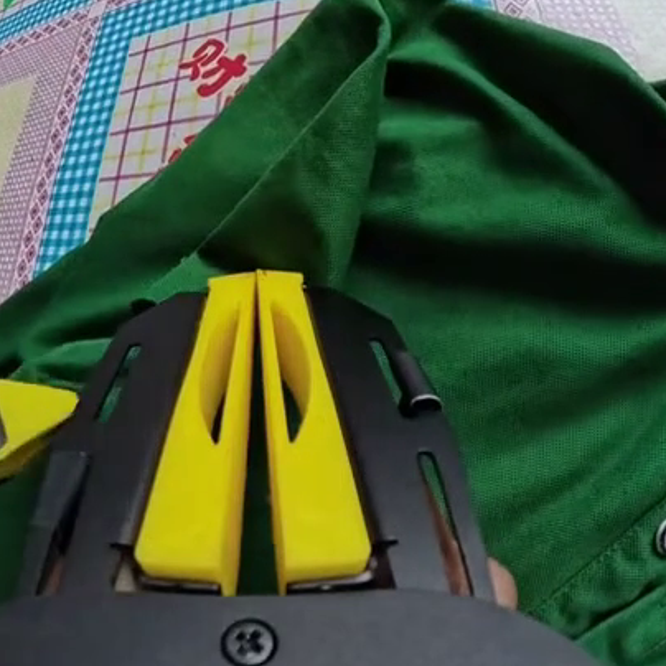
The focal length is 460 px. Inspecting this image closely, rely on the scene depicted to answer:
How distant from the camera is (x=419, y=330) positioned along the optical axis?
0.483 ft

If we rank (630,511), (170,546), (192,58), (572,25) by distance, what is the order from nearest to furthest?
(170,546) < (630,511) < (572,25) < (192,58)

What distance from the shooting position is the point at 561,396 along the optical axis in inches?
5.27

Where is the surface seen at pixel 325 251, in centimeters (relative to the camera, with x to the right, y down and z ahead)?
(-0.2, -2.5, 14.2)

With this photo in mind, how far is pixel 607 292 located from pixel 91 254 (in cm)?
19.1

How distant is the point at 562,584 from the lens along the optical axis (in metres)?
0.120

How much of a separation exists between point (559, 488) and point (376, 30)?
165 mm

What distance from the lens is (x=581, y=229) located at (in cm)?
12.8

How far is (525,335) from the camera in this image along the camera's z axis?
5.45 inches

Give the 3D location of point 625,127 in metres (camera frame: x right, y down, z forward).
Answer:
(0.092, -0.060, 0.119)

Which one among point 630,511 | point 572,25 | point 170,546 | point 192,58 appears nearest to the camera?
point 170,546

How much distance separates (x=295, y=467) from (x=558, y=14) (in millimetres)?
202

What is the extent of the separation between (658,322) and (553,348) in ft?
0.114

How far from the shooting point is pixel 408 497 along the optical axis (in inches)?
2.82

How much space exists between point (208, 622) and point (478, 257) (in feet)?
0.406

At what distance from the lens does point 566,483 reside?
0.128 m

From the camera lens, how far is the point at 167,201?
0.550 ft

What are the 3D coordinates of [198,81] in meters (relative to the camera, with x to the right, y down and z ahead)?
(-0.063, -0.122, 0.198)

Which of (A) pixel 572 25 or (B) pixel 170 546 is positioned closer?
(B) pixel 170 546

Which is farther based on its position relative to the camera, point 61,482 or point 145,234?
point 145,234

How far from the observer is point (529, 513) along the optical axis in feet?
0.426

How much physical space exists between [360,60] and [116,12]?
0.195m

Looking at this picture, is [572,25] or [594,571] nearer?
[594,571]
